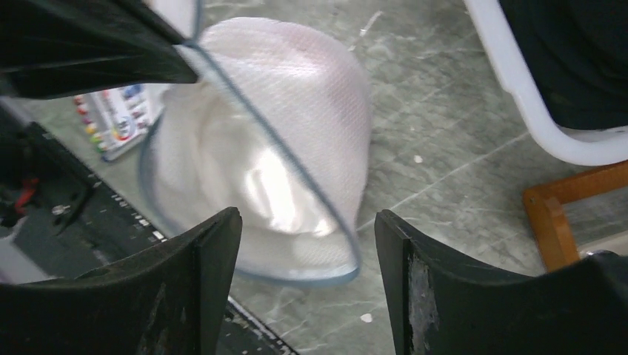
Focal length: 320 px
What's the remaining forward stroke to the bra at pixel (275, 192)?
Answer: 69 millimetres
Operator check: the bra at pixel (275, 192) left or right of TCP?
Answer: left
